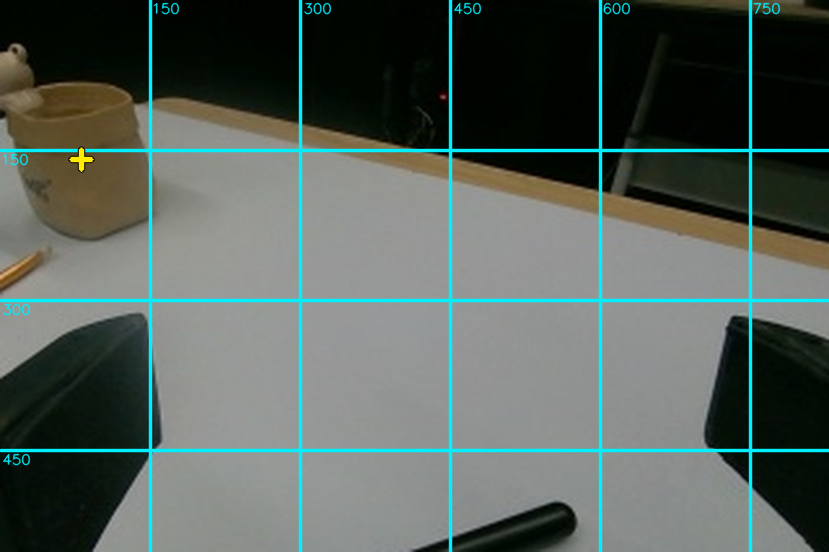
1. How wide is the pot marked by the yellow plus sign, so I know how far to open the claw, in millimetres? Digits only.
70
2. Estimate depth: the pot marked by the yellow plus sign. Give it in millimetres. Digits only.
320
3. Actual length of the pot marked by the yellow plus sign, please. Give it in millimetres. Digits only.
102
